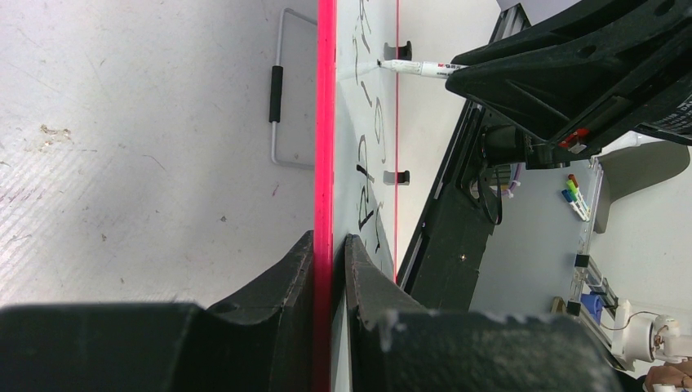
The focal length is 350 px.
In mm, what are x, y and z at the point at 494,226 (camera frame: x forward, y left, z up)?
(582, -250, -43)

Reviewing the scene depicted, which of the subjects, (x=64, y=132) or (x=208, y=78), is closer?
(x=64, y=132)

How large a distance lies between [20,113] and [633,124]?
0.37 meters

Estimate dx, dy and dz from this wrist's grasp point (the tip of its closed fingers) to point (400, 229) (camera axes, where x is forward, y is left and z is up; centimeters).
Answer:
(29.3, -7.5, -2.0)

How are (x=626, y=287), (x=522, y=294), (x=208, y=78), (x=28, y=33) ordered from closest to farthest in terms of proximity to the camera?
(x=28, y=33)
(x=208, y=78)
(x=522, y=294)
(x=626, y=287)

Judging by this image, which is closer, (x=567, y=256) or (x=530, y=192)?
(x=530, y=192)

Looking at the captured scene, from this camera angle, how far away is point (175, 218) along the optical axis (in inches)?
10.93

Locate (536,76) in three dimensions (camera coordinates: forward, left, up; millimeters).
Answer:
(208, -114, 74)

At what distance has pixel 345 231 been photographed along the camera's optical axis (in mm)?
140

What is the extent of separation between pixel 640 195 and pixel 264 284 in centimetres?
274.1

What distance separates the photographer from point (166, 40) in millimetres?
277

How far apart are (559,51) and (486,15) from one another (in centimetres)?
47.5

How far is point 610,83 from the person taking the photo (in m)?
0.19

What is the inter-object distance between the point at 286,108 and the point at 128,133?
13.9 cm

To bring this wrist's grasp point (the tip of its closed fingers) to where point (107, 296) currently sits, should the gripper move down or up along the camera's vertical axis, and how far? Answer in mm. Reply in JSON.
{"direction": "down", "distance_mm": 51}

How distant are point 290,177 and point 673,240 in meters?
2.46

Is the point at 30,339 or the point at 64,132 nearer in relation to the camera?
the point at 30,339

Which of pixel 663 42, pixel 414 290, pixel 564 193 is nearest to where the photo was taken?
pixel 663 42

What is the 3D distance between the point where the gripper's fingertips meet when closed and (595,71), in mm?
171

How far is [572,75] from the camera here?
0.20m

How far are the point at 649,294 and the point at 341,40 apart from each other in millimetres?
2474

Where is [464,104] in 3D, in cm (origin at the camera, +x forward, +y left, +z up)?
(54.0, -18.5, 14.7)

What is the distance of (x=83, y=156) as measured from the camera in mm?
241

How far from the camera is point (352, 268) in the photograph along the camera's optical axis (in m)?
0.10

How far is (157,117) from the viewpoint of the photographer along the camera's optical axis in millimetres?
271

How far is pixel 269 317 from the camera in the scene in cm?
6.1

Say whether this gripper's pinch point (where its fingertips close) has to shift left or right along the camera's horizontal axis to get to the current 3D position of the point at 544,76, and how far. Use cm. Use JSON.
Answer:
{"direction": "right", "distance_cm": 12.3}
